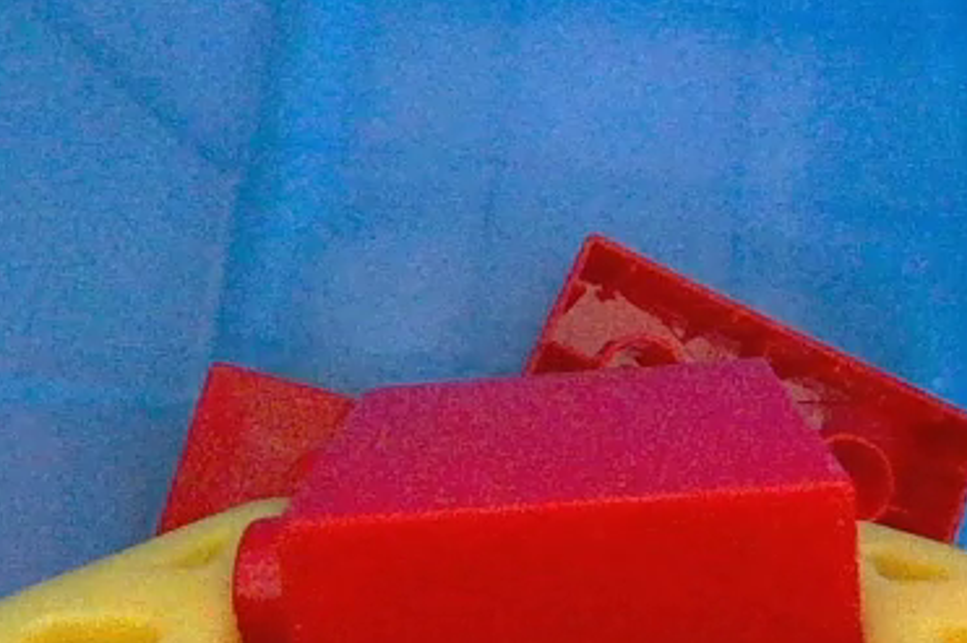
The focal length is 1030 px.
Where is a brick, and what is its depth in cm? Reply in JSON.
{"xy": [564, 597], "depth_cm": 6.7}
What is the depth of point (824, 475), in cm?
6.9
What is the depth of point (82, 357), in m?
0.117
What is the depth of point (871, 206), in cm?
17.5
